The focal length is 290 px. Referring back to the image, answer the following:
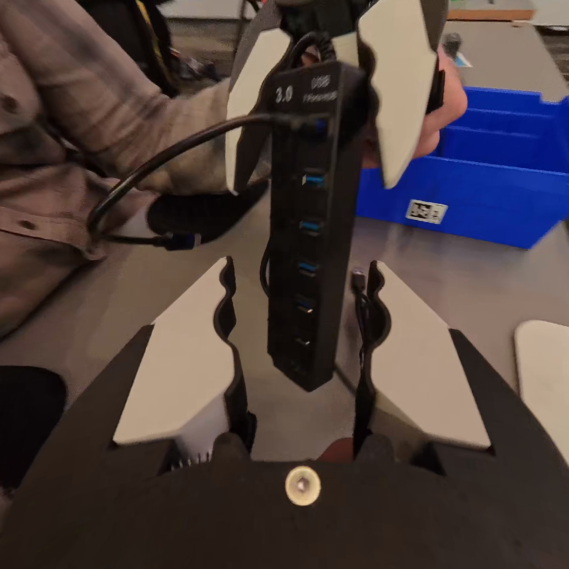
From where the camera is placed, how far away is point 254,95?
0.15m

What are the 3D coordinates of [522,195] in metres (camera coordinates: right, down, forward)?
(0.242, -0.090, 0.280)

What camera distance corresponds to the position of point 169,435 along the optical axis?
0.204 feet

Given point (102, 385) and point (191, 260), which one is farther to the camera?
point (191, 260)

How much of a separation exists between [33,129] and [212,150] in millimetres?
162

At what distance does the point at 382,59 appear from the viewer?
121 millimetres

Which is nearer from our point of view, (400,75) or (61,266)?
(400,75)

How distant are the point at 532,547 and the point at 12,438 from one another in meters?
0.33

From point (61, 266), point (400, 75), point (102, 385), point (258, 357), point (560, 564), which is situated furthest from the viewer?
point (61, 266)

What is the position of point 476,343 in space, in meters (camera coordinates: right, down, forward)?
(0.186, 0.058, 0.266)

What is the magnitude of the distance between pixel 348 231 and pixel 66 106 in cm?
34.9

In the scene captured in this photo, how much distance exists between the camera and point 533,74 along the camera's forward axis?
2.705 feet

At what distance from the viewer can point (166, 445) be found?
0.198 feet

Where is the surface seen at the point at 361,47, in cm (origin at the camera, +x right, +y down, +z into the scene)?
(3.6, -10.8, 13.2)

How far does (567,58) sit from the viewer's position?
9.054 ft

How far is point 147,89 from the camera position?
0.35m

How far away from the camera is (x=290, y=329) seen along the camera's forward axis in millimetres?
170

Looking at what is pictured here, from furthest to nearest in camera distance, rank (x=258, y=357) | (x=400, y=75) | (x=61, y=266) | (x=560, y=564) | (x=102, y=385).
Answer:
(x=61, y=266), (x=258, y=357), (x=400, y=75), (x=102, y=385), (x=560, y=564)

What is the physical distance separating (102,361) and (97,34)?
0.33m

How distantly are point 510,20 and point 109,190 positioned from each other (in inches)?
70.13

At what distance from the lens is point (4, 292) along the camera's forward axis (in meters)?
0.29

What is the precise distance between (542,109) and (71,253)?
0.62 meters

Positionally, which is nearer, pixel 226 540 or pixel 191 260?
pixel 226 540
